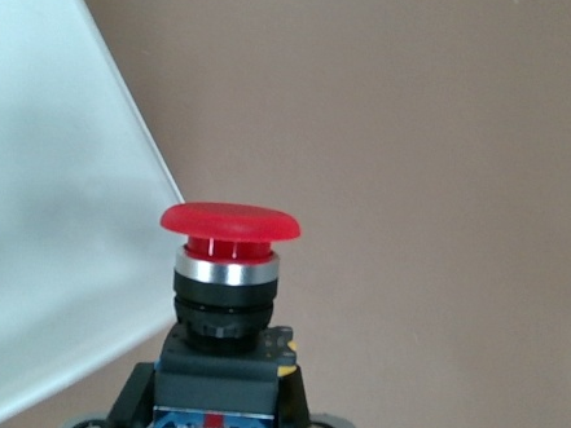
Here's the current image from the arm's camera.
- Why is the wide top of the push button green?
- It isn't green; it's red.
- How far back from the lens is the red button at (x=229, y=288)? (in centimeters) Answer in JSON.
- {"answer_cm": 13.3}
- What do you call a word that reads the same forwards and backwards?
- A word that reads the same in both directions is called a palindrome.
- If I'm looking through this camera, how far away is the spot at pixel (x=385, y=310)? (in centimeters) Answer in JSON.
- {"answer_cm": 44.1}
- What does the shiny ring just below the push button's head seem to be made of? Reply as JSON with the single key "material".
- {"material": "metal"}
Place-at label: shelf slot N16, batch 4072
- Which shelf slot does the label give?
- N16
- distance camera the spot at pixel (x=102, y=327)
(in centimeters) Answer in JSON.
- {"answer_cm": 27.4}
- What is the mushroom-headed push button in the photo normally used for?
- Stopping a machine in an emergency
